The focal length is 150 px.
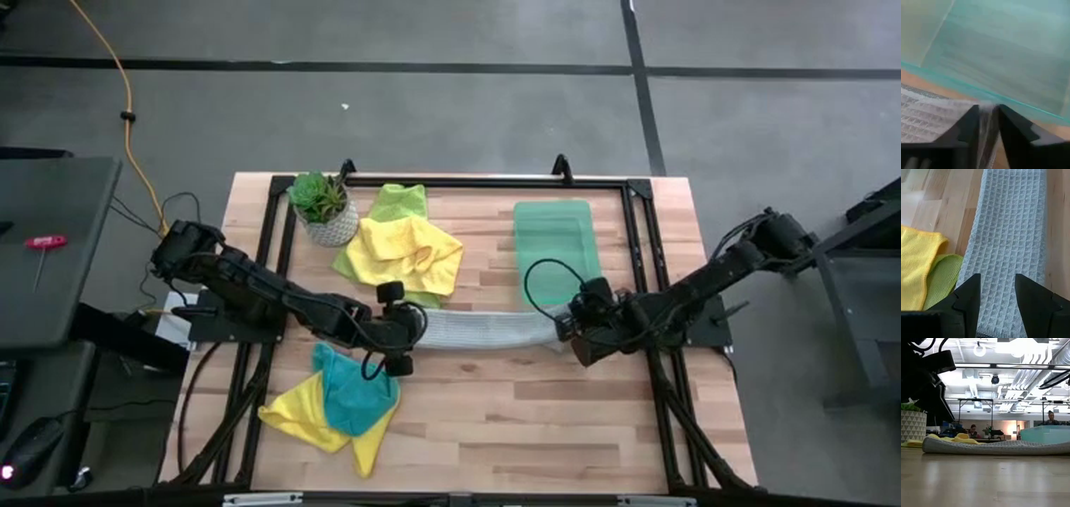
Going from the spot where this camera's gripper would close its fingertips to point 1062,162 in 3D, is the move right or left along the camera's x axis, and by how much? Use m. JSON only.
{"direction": "right", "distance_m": 0.017}

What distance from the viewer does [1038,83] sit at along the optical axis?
168mm

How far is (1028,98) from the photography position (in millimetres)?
164

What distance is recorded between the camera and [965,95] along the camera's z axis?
0.167m

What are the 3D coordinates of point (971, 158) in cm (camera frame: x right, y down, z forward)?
(-0.6, 3.1, 6.2)

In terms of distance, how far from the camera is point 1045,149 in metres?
0.049

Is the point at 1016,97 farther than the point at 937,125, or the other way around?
the point at 1016,97

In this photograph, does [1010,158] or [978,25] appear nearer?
[1010,158]

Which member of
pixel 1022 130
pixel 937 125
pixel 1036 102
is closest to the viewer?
pixel 1022 130

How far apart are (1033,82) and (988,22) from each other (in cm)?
9.6

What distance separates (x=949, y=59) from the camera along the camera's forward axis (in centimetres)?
18.3

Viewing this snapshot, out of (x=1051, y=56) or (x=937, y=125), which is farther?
(x=1051, y=56)

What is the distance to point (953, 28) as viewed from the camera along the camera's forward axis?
0.647ft

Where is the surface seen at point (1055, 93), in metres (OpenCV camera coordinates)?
(0.073, 0.010, 0.164)

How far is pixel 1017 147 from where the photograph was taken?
71 millimetres

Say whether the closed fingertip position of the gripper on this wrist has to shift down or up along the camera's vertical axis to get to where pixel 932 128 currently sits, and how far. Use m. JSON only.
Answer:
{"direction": "down", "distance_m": 0.023}

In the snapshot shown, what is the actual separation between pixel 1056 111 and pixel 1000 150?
69 millimetres

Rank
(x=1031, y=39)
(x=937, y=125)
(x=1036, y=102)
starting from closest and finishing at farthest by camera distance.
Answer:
1. (x=937, y=125)
2. (x=1036, y=102)
3. (x=1031, y=39)

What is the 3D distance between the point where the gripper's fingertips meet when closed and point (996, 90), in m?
0.060

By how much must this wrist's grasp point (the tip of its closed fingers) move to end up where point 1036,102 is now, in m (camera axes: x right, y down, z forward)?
(0.050, 0.000, 0.052)

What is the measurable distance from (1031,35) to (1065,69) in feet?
0.184

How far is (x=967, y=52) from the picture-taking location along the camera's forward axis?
18.5 cm

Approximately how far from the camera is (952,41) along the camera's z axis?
19.1 cm

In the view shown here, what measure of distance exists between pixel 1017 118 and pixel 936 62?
0.134m

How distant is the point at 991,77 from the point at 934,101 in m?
0.067

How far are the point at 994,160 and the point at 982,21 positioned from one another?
164 millimetres

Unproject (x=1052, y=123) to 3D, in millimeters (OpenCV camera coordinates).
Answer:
(66, 39, 154)
